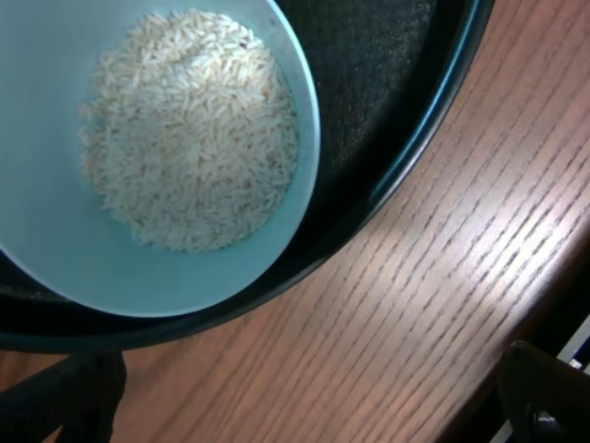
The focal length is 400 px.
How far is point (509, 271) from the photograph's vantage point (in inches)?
6.69

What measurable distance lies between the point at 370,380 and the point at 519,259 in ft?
0.289

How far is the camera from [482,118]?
0.518ft

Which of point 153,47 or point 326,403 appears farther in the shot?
point 326,403

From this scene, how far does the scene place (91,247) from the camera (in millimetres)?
157

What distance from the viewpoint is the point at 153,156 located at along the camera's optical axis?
16.1 centimetres

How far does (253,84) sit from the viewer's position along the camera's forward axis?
14.5 cm

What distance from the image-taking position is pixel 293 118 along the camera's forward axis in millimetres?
146

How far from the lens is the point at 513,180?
0.161 m

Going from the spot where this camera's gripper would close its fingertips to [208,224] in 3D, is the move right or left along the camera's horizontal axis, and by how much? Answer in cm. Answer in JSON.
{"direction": "left", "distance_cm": 3.8}

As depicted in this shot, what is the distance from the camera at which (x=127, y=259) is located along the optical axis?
16.1 centimetres

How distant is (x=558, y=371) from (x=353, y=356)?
0.393 feet

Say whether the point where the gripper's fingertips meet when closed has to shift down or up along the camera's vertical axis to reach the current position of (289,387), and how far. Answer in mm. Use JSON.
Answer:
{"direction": "down", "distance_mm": 47}

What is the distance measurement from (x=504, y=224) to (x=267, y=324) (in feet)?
0.377

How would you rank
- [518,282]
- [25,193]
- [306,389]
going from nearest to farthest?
[25,193]
[518,282]
[306,389]

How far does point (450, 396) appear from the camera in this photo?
186mm

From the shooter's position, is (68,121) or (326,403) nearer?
(68,121)

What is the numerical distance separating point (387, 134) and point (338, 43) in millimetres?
40

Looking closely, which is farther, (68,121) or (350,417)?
(350,417)

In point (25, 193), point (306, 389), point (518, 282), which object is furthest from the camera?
point (306, 389)

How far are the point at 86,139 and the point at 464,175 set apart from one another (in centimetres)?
15.8

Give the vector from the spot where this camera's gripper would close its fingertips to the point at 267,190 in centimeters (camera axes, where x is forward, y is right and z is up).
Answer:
(5.7, -1.4, 4.6)

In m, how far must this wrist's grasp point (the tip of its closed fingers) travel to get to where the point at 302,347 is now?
0.097

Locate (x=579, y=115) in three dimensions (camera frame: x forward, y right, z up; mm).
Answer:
(153, 114, 43)

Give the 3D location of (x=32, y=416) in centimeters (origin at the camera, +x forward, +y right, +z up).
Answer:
(6.8, -4.4, -3.3)

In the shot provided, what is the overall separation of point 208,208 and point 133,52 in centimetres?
6.7

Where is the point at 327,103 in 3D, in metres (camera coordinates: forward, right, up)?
(0.159, 0.013, 0.047)
